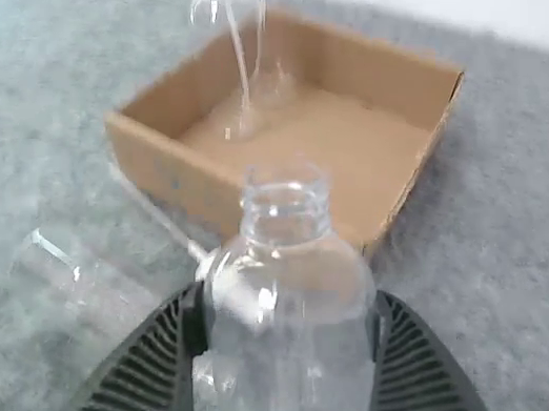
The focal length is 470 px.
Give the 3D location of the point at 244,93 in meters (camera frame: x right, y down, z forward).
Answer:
(-0.025, -0.093, 0.395)

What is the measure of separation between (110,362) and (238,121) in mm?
302

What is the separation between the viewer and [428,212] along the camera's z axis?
29.8 centimetres

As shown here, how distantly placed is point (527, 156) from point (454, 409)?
29.9cm

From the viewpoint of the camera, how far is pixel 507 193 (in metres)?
0.307

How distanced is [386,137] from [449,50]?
0.154 metres

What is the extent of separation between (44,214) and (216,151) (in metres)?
0.124

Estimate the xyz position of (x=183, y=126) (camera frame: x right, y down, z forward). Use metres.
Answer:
(-0.069, -0.060, 0.365)

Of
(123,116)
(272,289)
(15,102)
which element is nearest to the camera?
(272,289)

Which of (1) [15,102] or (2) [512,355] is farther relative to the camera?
(1) [15,102]

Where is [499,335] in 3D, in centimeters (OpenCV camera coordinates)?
(11.8, 6.9, 24.5)

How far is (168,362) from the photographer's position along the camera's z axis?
3.99 inches

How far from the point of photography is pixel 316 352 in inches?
4.68

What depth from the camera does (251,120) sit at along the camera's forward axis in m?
0.385

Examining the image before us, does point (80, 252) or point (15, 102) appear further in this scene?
point (15, 102)

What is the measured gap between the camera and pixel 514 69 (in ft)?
1.403

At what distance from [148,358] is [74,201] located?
25.6 centimetres

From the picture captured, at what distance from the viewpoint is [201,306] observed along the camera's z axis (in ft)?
0.408

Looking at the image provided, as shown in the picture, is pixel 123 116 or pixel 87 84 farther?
pixel 87 84

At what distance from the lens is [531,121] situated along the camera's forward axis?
36.5 cm

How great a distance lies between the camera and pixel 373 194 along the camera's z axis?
0.333 meters

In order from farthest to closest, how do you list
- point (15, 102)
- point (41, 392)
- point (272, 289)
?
point (15, 102) → point (41, 392) → point (272, 289)

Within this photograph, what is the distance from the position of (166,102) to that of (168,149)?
87 mm
